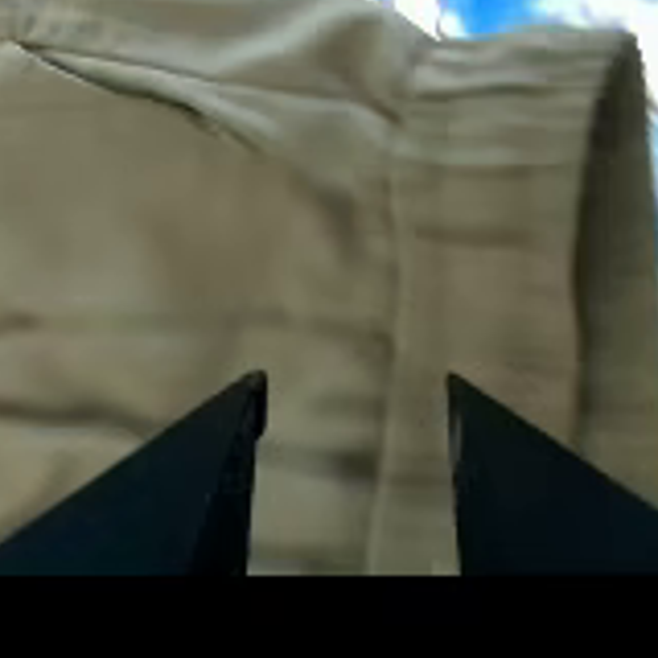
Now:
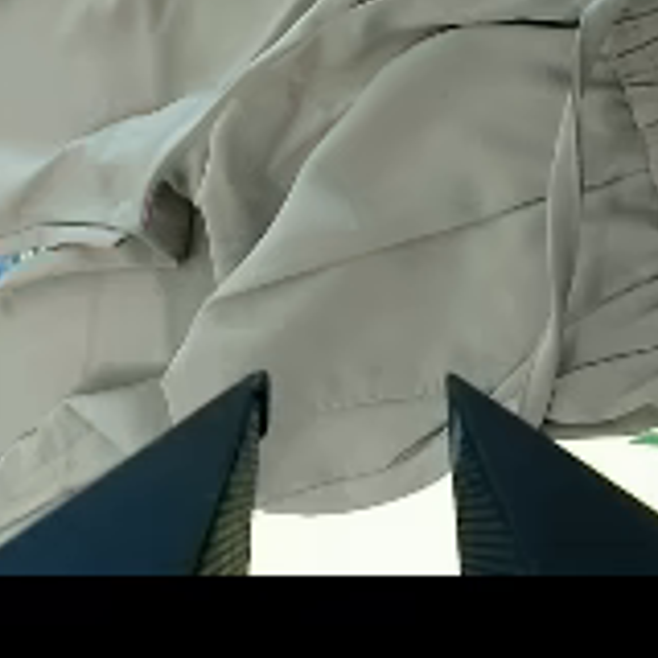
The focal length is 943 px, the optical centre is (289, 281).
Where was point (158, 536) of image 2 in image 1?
on the gripper
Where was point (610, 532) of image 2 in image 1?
on the gripper
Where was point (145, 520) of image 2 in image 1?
on the gripper
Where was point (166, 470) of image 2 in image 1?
on the gripper
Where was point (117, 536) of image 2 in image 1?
on the gripper
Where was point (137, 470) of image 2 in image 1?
on the gripper
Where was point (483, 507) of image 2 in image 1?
on the gripper
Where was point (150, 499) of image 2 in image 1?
on the gripper
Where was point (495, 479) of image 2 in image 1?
on the gripper
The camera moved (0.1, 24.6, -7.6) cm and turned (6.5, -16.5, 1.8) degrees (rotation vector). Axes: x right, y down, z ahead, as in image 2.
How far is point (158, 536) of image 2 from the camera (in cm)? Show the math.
Match in image 1: it moves with the camera, so can't triangulate
Estimated depth ~ 11.1 cm
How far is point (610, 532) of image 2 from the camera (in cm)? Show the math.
Match in image 1: it moves with the camera, so can't triangulate
Estimated depth ~ 11.2 cm
